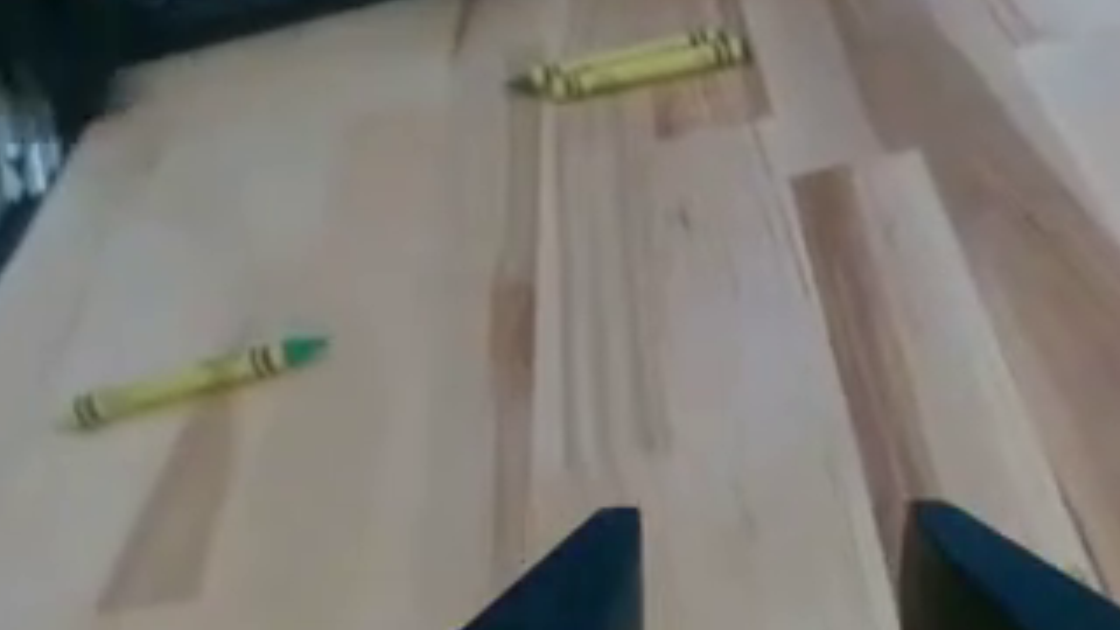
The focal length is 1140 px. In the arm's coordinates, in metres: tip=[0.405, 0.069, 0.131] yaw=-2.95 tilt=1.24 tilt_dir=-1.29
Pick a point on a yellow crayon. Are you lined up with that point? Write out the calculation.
Yellow crayon: pixel (267, 358)
Going straight down, the gripper lands: below the image
Gap right in the image: about -0.174 m
Gap up in the image: about 0.212 m
Image right, in the arm's axes = (cos(yaw), sin(yaw)) = (cos(-2.95), sin(-2.95)) = (-0.982, -0.190)
Image up, in the arm's axes = (-sin(yaw), cos(yaw)) = (0.190, -0.982)
Move = gap right * image right + gap up * image up = -0.174 * (-0.982, -0.190) + 0.212 * (0.190, -0.982) = (0.211, -0.175) m
Goal = tip + move = (0.405, 0.069) + (0.211, -0.175) = (0.616, -0.106) m
Length of the move = sqrt(0.211^2 + (-0.175)^2) = 0.274 m
Lined up (within 0.02 m)? 0.274 >= 0.02, so no
